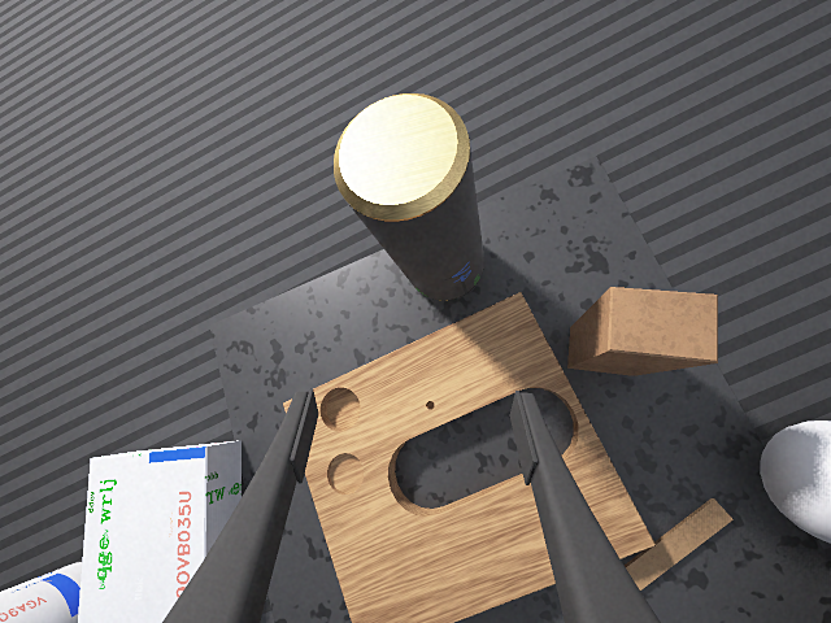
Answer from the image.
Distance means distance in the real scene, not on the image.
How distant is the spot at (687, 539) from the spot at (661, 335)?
139 mm.
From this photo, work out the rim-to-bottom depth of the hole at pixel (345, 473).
4 mm.
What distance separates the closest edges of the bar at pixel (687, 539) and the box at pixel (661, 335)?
73 mm.
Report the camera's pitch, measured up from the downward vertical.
17 deg.
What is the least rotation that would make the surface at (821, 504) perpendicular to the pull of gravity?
50 deg.
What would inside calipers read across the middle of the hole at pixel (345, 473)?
24 mm.
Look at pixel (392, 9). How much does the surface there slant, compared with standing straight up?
90 deg.
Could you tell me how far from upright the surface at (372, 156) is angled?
90 deg.
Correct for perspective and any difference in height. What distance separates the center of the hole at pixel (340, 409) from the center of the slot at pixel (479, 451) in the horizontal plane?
90 mm.
